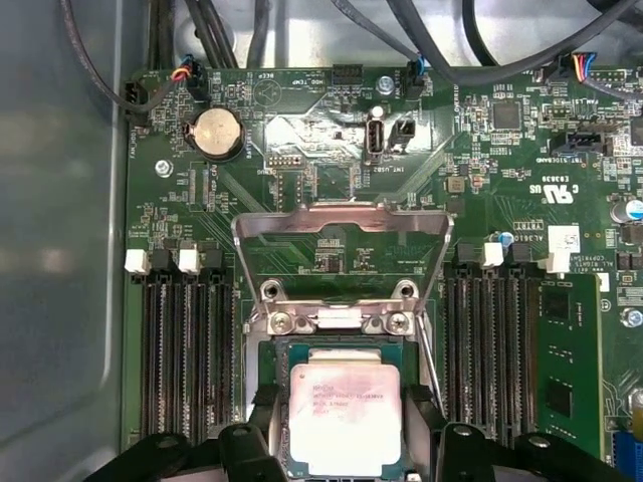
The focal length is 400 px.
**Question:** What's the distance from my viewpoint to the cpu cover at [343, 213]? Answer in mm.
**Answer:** roughly 169 millimeters

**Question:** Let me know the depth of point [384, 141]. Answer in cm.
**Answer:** roughly 15.7 centimeters

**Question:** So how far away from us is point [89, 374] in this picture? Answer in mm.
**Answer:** roughly 147 millimeters

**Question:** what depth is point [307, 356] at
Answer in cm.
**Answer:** roughly 15.9 centimeters

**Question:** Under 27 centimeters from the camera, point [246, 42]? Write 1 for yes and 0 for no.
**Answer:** 1

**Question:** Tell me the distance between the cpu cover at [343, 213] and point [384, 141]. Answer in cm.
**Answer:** roughly 3.4 centimeters

